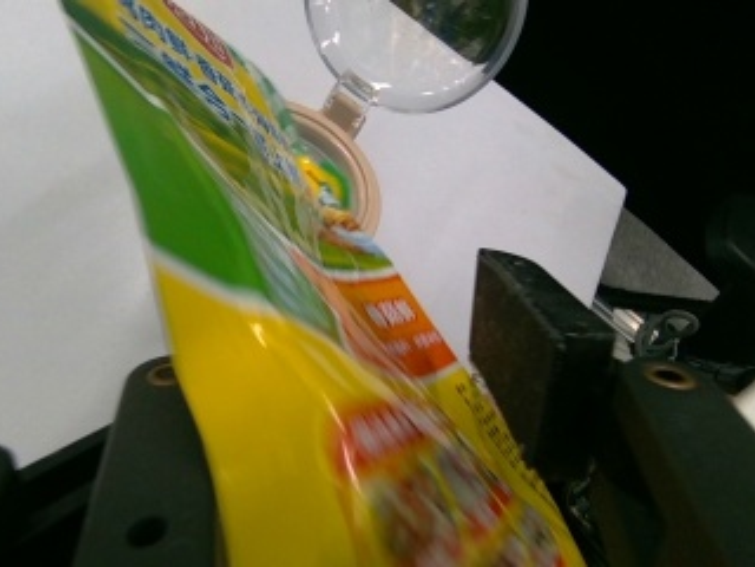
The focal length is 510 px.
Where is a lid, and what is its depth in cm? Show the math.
Pixel: (414, 53)
Edge pixels: (326, 64), (501, 64)
Span in the image = 501 - 326 = 175 px
Actual span ≈ 6.6 cm
Distance = focal length × actual span / span in the image = 510 × 6.6 / 175 = 19.2 cm
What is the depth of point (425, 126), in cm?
37.8
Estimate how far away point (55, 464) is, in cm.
6.9
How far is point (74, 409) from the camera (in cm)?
21.8
